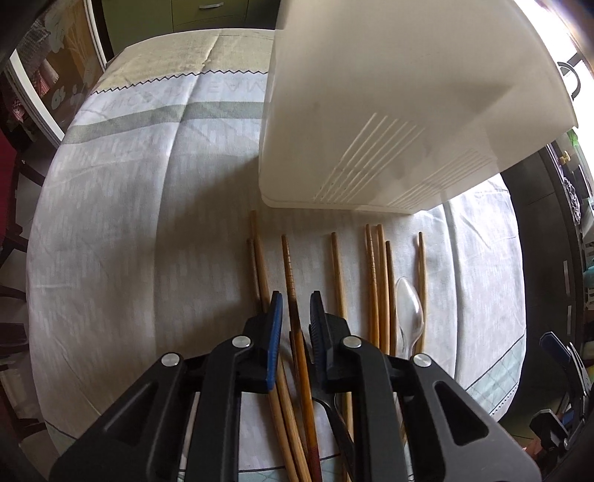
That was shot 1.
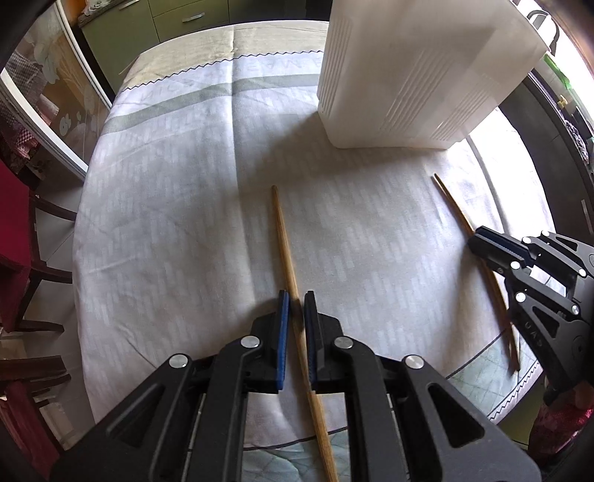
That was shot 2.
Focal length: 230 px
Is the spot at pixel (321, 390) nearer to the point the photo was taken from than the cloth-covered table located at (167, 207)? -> Yes.
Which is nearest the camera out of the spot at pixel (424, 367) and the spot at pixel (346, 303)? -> The spot at pixel (424, 367).
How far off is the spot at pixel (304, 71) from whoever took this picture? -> 18.3 cm.
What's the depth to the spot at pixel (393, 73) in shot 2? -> 8.6 cm.
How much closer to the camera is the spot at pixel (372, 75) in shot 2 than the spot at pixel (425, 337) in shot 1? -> 6.3 cm.
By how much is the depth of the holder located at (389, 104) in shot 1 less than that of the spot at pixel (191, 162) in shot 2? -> 9.0 cm.
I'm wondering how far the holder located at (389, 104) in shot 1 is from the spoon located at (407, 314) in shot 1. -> 14.7 cm.
